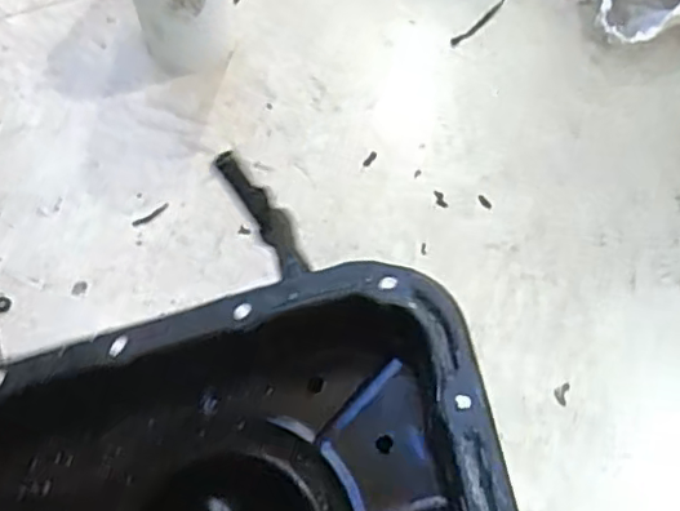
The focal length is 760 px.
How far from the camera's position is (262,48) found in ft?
2.14

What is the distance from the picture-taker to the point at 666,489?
439 millimetres

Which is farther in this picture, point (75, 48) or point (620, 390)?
point (75, 48)

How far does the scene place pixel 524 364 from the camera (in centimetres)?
49.1

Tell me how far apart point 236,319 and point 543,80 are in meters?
0.40

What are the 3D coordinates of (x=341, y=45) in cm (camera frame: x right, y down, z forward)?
(0.1, -18.4, 65.6)

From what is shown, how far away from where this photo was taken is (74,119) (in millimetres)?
607

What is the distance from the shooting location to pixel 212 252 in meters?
0.54

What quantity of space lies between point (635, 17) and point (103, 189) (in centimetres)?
49.2

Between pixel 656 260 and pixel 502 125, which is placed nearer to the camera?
pixel 656 260

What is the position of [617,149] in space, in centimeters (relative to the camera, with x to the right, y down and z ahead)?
(21.6, -8.3, 57.9)

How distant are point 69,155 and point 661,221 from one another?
451mm

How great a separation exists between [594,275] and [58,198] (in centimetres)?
39.3

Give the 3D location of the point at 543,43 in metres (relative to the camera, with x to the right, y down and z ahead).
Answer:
(0.178, -0.186, 0.650)

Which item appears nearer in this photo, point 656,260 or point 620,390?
point 620,390

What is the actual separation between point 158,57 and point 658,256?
0.42m

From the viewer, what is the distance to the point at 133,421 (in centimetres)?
37.1

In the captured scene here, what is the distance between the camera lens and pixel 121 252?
540mm

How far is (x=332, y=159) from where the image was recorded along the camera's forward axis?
0.59 m

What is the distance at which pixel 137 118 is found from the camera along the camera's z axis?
60.6 centimetres

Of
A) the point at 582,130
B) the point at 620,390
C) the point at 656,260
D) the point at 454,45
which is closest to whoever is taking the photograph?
the point at 620,390

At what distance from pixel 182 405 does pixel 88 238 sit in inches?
8.69

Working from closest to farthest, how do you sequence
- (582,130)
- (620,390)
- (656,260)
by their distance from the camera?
(620,390), (656,260), (582,130)
